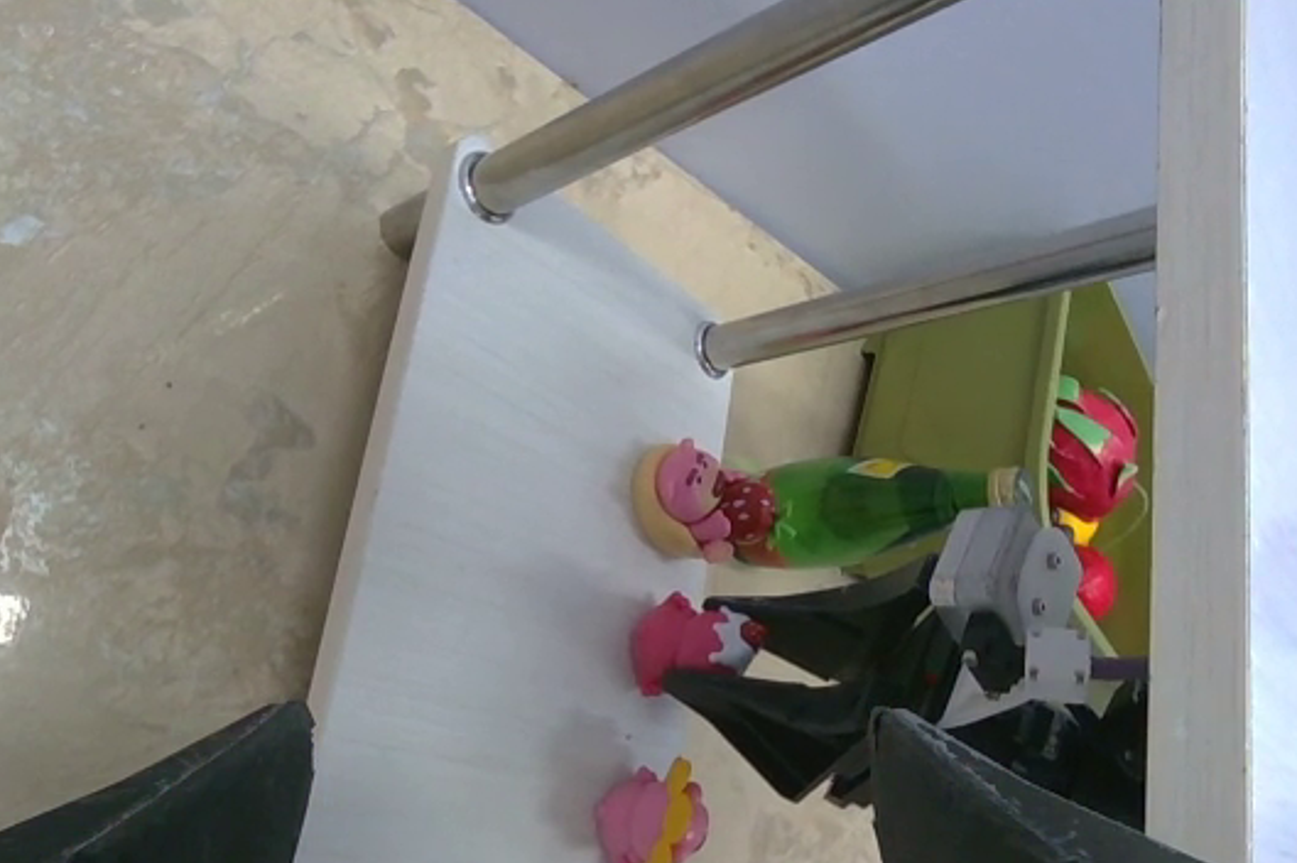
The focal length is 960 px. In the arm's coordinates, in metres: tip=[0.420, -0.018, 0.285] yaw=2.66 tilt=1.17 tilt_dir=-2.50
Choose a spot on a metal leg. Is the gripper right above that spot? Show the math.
Metal leg: pixel (756, 52)
Where the gripper would land: (46, 704)
Gap right in the picture ≈ 0.134 m
Gap up in the picture ≈ 0.218 m
Picture right, in the arm's axes = (cos(yaw), sin(yaw)) = (cos(2.66), sin(2.66)) = (-0.886, 0.463)
Picture up, in the arm's axes = (-sin(yaw), cos(yaw)) = (-0.463, -0.886)
Move = gap right × picture right + gap up × picture up = 0.134 × (-0.886, 0.463) + 0.218 × (-0.463, -0.886) = (-0.220, -0.131) m
Target = tip + move = (0.420, -0.018) + (-0.220, -0.131) = (0.200, -0.149) m
Length of the move = √((-0.220)² + (-0.131)²) = 0.256 m
Lined up (within 0.02 m)? 0.256 ≥ 0.02, so no
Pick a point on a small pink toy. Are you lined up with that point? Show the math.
Small pink toy: pixel (653, 824)
Where the gripper would land: (46, 704)
Gap right in the picture ≈ 0.212 m
Gap up in the picture ≈ -0.050 m
Picture right, in the arm's axes = (cos(yaw), sin(yaw)) = (cos(2.66), sin(2.66)) = (-0.886, 0.463)
Picture up, in the arm's axes = (-sin(yaw), cos(yaw)) = (-0.463, -0.886)
Move = gap right × picture right + gap up × picture up = 0.212 × (-0.886, 0.463) + (-0.050) × (-0.463, -0.886) = (-0.165, 0.142) m
Target = tip + move = (0.420, -0.018) + (-0.165, 0.142) = (0.255, 0.124) m
Length of the move = √((-0.165)² + 0.142²) = 0.218 m
Lined up (within 0.02 m)? 0.218 ≥ 0.02, so no
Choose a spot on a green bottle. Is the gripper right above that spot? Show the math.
Green bottle: pixel (844, 508)
Where the gripper would land: (46, 704)
Gap right in the picture ≈ 0.384 m
Gap up in the picture ≈ 0.116 m
Picture right, in the arm's axes = (cos(yaw), sin(yaw)) = (cos(2.66), sin(2.66)) = (-0.886, 0.463)
Picture up, in the arm's axes = (-sin(yaw), cos(yaw)) = (-0.463, -0.886)
Move = gap right × picture right + gap up × picture up = 0.384 × (-0.886, 0.463) + 0.116 × (-0.463, -0.886) = (-0.394, 0.075) m
Target = tip + move = (0.420, -0.018) + (-0.394, 0.075) = (0.026, 0.057) m
Length of the move = √((-0.394)² + 0.075²) = 0.401 m
Lined up (within 0.02 m)? 0.401 ≥ 0.02, so no
